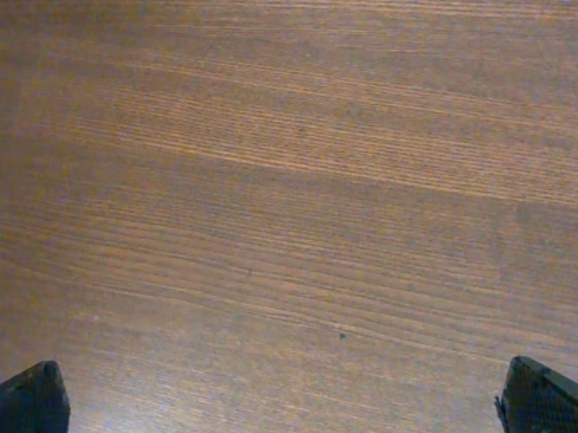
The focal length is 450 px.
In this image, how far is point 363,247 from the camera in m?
0.305

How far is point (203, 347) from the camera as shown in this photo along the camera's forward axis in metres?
0.316

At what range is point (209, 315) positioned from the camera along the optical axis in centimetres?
31.7

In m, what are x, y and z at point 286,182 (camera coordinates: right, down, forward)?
(-0.002, -0.024, 0.317)

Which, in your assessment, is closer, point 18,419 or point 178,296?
point 18,419

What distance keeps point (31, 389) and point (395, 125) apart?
273mm

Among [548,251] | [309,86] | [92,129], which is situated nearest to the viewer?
[548,251]

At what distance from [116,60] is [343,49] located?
0.173 meters

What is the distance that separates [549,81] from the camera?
0.295 m

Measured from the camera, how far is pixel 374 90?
31.3 centimetres

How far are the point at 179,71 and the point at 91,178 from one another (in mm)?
105

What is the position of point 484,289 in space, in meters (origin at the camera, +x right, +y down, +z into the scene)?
(0.126, 0.047, 0.290)

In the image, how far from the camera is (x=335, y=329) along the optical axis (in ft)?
0.993

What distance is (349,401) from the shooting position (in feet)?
0.975

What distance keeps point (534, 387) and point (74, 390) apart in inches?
13.12

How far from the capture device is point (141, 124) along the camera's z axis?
338 mm

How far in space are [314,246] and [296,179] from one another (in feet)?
0.158

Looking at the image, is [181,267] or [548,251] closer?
[548,251]

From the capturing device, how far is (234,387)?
1.017ft

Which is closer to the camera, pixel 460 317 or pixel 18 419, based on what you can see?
pixel 18 419

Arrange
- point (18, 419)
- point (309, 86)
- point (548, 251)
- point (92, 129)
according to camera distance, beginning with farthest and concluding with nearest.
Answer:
point (92, 129)
point (309, 86)
point (548, 251)
point (18, 419)

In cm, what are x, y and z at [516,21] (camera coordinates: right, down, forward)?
(15.2, -13.1, 30.2)

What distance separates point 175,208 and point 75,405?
0.163 metres
